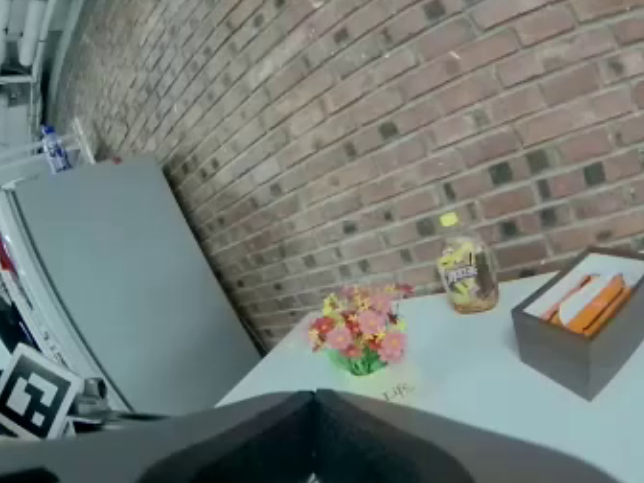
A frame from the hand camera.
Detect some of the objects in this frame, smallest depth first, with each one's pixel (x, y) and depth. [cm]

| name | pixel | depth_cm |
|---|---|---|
| yellow capped bottle | [464, 265] | 50.8 |
| gray cabinet | [114, 244] | 80.3 |

